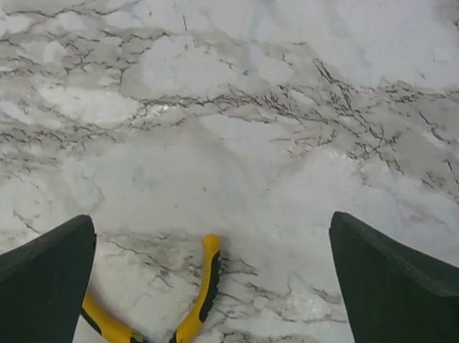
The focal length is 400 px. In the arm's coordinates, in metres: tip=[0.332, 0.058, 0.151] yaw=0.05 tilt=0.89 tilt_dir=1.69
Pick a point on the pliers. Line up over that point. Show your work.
Pliers: at (187, 333)
Going straight down, the gripper lands at: (236, 202)
Offset right in the image: about -0.034 m
Offset up in the image: about -0.090 m
Image right, in the arm's axes = (cos(yaw), sin(yaw)) = (cos(0.05), sin(0.05)) = (0.999, 0.050)
Image up, in the arm's axes = (-sin(yaw), cos(yaw)) = (-0.050, 0.999)
Move = offset right * image right + offset up * image up = -0.034 * (0.999, 0.050) + (-0.090) * (-0.050, 0.999) = (-0.029, -0.092) m
New position = tip + move = (0.332, 0.058) + (-0.029, -0.092) = (0.303, -0.034) m
Length of the move = sqrt((-0.029)^2 + (-0.092)^2) = 0.096 m
Lined up already (within 0.02 m)? 0.096 >= 0.02, so no
